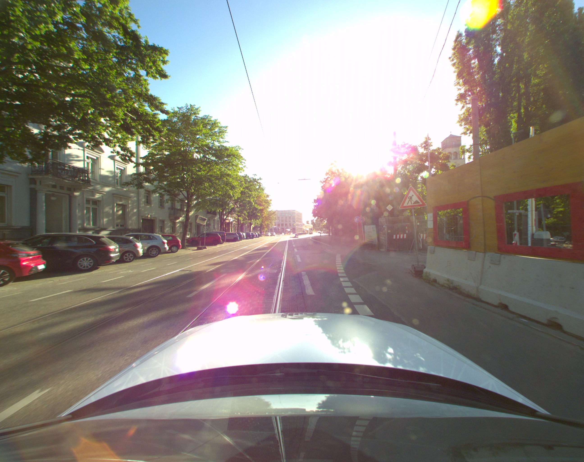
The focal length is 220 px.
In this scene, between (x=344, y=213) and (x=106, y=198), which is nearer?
(x=106, y=198)

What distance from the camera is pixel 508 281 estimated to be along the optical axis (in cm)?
410

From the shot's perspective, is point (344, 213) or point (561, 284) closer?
point (561, 284)

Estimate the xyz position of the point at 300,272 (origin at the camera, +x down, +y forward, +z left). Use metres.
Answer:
(1.56, 8.01, -0.16)

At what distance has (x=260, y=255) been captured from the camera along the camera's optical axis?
14386 millimetres

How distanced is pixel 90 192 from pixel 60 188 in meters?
2.34

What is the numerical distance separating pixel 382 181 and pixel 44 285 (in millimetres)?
21086

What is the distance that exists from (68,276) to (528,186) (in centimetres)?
1386

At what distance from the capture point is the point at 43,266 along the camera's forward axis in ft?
26.4

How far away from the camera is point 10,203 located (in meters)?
12.2

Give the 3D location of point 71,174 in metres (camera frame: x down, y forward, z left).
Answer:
(-3.60, 14.56, 14.96)

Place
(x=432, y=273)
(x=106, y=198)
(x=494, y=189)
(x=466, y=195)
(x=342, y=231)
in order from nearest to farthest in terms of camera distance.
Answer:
(x=494, y=189) → (x=466, y=195) → (x=432, y=273) → (x=106, y=198) → (x=342, y=231)

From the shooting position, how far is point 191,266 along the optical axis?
33.0 ft

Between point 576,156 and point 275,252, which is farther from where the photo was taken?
point 275,252

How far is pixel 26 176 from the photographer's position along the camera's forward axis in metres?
12.8

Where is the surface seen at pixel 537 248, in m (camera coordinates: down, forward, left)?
(0.32, 3.66, -4.04)

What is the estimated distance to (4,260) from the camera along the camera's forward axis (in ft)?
22.9

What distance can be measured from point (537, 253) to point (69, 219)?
2290cm

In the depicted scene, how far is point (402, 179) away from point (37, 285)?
2265 centimetres

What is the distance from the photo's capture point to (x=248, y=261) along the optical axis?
11.3 m

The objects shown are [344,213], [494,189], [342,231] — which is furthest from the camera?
[342,231]

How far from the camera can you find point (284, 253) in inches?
596

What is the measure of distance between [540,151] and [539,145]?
11cm
